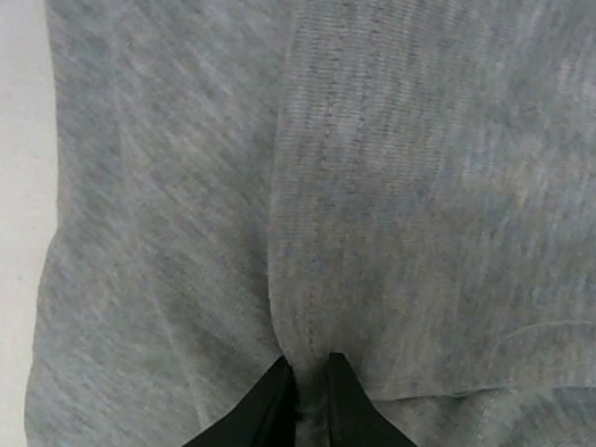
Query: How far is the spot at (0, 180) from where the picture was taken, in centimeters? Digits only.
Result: 20.4
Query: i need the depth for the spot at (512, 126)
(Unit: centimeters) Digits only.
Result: 13.5
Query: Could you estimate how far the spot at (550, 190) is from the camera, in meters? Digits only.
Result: 0.133
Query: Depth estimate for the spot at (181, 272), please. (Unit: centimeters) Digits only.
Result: 15.0
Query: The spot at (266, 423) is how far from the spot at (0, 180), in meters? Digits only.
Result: 0.144
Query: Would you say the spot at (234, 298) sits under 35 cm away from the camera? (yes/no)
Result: yes
